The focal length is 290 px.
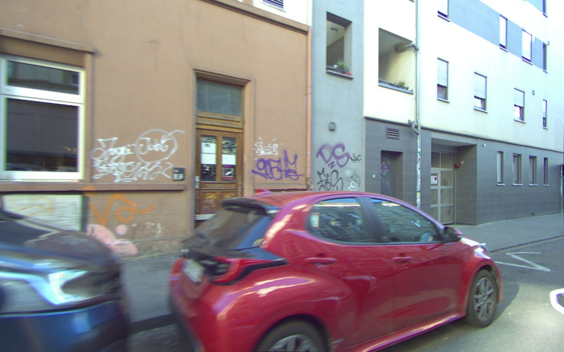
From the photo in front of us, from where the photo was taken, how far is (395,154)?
9.29 metres

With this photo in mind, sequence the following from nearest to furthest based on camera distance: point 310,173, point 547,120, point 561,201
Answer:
point 310,173 → point 547,120 → point 561,201

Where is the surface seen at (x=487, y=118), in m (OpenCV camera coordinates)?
(8.51, -2.40, 12.10)

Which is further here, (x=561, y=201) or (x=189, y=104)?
(x=561, y=201)

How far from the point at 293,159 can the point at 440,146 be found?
766 cm

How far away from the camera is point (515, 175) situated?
13.6 meters

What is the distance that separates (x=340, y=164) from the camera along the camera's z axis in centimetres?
792

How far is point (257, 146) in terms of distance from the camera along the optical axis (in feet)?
21.3

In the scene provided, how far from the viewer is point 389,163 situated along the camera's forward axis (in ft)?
30.6

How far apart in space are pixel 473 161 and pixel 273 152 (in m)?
9.12

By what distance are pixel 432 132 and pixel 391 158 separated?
2049mm

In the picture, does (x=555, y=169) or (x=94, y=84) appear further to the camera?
(x=555, y=169)

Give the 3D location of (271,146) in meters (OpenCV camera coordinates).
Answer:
(-0.29, -0.71, 6.72)

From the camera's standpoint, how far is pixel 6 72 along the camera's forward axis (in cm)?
485

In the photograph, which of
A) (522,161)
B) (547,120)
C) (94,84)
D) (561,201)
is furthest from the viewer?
(561,201)

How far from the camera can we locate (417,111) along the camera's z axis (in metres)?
9.67

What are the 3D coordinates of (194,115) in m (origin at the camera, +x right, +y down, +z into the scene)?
(-1.85, -1.24, 5.95)

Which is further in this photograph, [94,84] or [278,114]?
[278,114]

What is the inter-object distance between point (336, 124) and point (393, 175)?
2922 millimetres

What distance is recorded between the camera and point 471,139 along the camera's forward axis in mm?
11428

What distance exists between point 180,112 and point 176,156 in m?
0.83

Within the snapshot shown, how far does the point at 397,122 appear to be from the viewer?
29.4 ft

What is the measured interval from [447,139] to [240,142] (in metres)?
8.46
